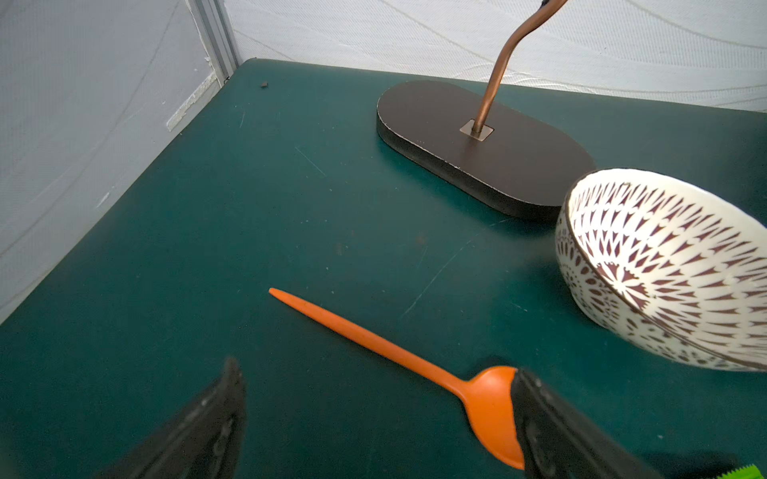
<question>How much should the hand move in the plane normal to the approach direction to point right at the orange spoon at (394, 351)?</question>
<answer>0.9 cm to the right and 4.0 cm down</answer>
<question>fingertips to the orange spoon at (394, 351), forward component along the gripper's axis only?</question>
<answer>~4.6 cm</answer>
